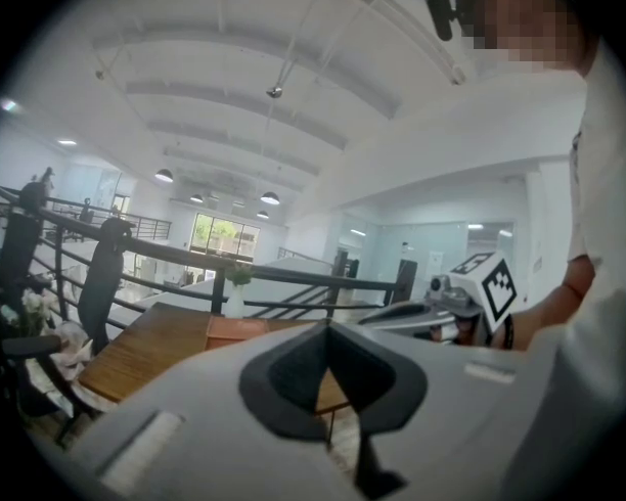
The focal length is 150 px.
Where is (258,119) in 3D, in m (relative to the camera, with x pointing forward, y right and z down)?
(2.704, -1.242, -2.882)

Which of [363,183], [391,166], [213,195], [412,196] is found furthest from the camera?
[213,195]

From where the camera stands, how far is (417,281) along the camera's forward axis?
119.45 inches

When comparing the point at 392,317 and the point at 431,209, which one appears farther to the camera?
the point at 431,209

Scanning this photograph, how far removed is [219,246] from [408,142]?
6606mm

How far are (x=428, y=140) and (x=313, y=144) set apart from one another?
2.804 meters

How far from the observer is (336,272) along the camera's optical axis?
108.07 inches

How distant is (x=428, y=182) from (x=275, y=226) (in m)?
5.635

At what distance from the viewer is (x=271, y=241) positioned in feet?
20.307

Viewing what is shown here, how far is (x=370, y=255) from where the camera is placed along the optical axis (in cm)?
441.9

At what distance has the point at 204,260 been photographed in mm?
757

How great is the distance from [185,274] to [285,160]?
6.865 metres

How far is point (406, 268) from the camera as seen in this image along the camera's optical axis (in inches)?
57.51

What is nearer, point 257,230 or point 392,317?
point 392,317

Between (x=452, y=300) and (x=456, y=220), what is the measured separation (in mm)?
3648

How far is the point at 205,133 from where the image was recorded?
315.1 cm

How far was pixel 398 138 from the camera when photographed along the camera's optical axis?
1731mm

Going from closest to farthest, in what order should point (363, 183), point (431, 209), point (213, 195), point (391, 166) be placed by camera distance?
point (391, 166) → point (363, 183) → point (431, 209) → point (213, 195)

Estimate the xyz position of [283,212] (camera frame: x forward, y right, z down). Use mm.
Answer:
(6382, -1235, -1618)

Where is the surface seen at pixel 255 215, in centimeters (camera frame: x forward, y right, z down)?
(613.6, -239.4, -145.3)

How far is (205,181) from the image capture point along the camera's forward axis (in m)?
5.385

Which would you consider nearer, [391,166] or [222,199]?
[391,166]

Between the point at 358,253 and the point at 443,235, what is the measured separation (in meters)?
2.281
